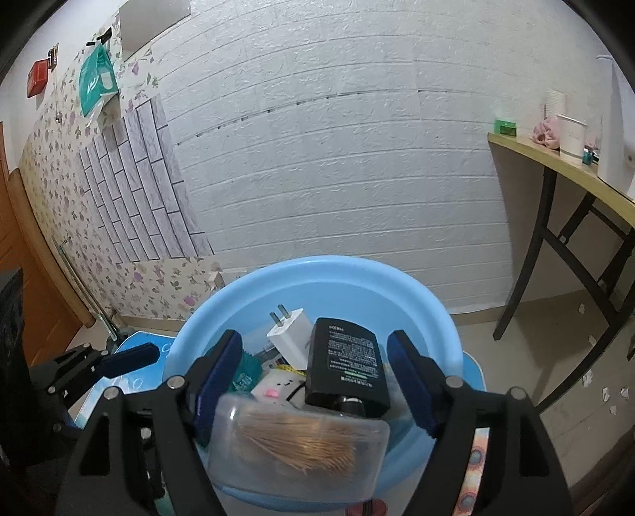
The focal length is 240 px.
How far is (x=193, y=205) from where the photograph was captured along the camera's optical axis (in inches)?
27.29

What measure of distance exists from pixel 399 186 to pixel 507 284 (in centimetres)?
59.2

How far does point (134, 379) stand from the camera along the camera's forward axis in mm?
275

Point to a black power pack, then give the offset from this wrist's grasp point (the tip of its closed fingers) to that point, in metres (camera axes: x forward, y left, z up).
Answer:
(345, 365), offset (0.035, -0.021, -0.034)

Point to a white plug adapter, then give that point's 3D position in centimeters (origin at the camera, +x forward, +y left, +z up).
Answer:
(290,337), at (20.0, 2.1, -6.0)

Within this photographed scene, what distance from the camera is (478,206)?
1.878 ft

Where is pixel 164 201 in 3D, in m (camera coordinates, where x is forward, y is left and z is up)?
(0.696, 0.511, 0.224)

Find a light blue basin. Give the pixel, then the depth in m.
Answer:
(429, 314), 0.190 m

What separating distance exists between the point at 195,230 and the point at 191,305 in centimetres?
41.5

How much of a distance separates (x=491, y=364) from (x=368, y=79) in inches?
39.06

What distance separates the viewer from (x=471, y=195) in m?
0.56

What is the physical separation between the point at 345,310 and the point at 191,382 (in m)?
0.22

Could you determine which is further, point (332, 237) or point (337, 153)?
point (332, 237)

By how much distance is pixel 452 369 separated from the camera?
5.39 inches

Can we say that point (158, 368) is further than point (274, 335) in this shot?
Yes

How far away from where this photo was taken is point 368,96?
1.516ft

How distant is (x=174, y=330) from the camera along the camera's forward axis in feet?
3.73

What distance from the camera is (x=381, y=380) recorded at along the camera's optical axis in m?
0.16

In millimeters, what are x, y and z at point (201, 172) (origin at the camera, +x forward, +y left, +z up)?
(624, 334, 280)

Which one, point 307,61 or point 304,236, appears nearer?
point 307,61
